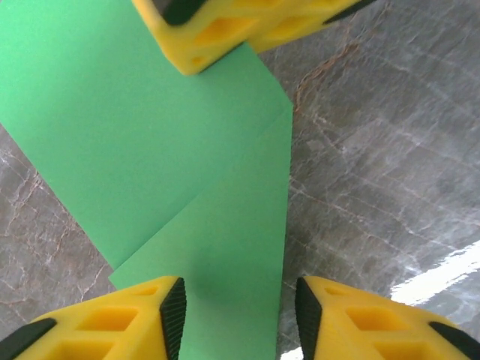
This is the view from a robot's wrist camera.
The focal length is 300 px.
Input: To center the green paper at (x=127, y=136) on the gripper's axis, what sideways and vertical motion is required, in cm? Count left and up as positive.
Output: (+3.9, +4.1)
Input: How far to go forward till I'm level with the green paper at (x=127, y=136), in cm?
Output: 2.9
